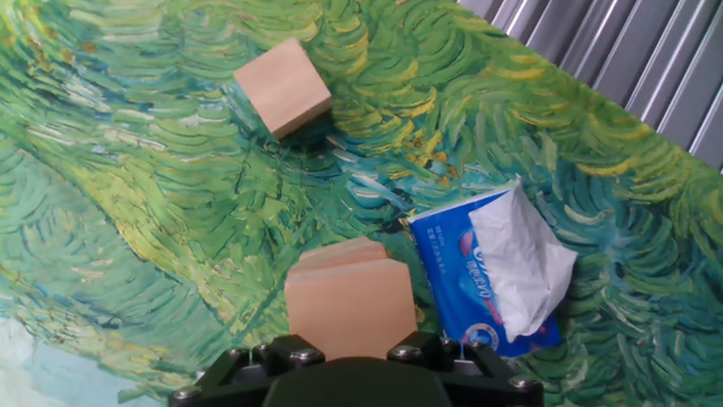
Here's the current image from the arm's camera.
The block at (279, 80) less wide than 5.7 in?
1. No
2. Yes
2. Yes

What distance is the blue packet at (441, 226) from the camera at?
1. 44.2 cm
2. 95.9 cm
1. 44.2 cm

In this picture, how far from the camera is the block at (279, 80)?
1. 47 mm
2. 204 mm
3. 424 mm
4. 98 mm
3. 424 mm

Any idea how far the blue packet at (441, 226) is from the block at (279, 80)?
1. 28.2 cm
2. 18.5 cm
2. 18.5 cm

